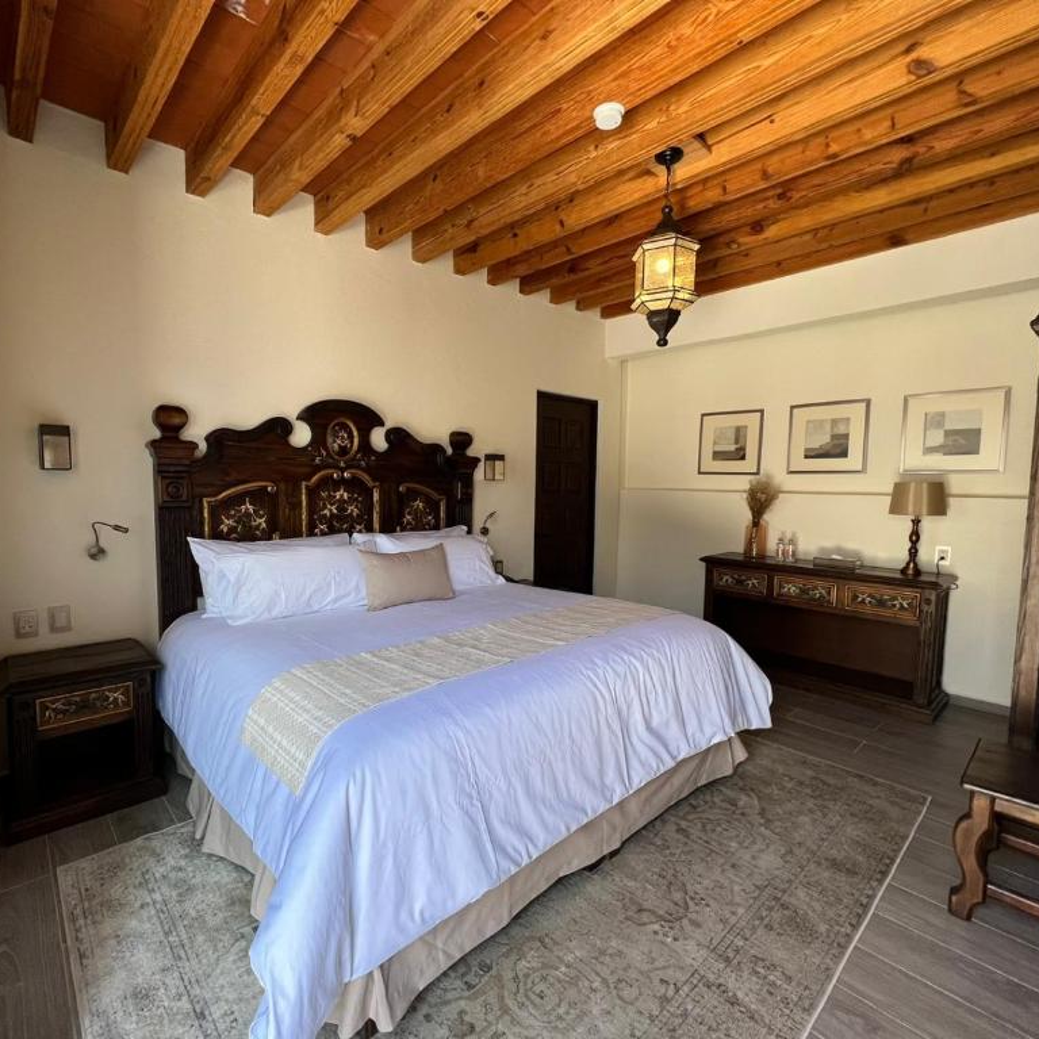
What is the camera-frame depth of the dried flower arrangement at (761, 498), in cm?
434.0
